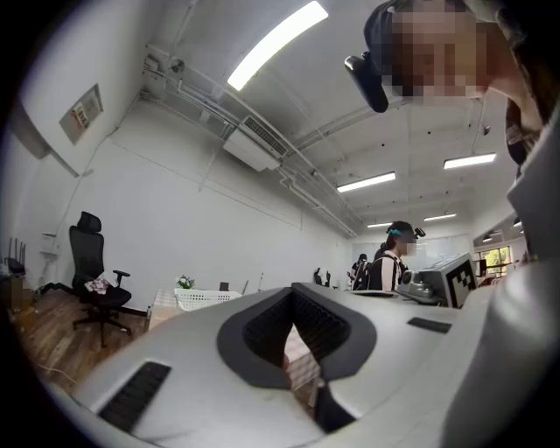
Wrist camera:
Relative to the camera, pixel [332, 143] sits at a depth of 8 ft.
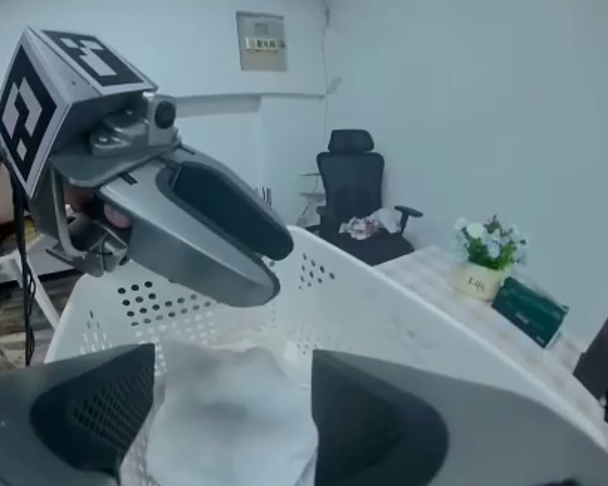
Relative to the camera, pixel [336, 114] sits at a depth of 6 ft.
